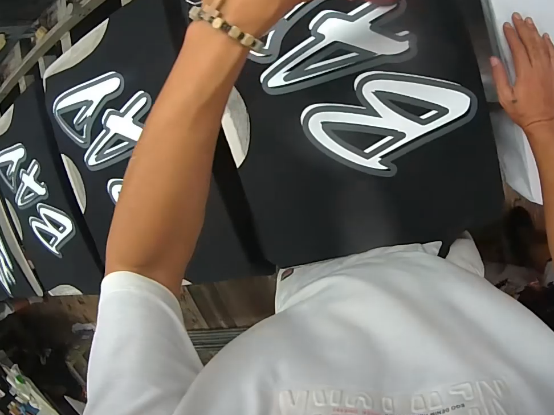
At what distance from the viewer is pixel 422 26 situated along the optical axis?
16.43 inches

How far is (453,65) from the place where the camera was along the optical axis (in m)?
0.422

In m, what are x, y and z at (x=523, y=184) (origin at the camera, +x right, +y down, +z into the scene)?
(0.399, -0.031, 0.472)

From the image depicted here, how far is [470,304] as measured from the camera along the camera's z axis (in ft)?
1.005

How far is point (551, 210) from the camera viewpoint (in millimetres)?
313

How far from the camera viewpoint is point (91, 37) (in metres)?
0.575

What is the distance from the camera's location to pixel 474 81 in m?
0.422

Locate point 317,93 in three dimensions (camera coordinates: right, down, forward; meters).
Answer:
(0.057, -0.170, 0.505)

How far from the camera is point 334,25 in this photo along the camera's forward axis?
0.455 m

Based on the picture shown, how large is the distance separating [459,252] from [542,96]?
0.941 ft

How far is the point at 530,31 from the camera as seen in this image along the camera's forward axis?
1.136 feet

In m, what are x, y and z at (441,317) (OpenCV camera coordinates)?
(0.151, 0.111, 0.299)

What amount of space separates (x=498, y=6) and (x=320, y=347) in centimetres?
50.2

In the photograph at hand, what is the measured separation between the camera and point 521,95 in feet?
1.207

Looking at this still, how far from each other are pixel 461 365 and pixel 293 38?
18.47 inches
